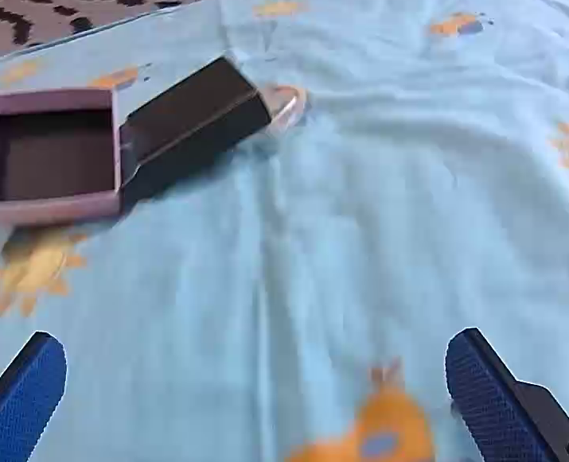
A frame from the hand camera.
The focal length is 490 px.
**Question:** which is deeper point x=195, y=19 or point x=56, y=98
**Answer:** point x=195, y=19

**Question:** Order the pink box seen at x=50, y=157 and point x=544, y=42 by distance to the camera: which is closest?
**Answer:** the pink box seen at x=50, y=157

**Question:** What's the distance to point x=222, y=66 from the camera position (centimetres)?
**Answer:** 27.1 cm

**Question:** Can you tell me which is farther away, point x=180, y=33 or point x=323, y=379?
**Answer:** point x=180, y=33

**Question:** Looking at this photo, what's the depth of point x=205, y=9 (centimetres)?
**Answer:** 48.0 cm

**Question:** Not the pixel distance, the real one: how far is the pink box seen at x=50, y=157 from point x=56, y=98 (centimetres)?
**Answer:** 4.0 cm

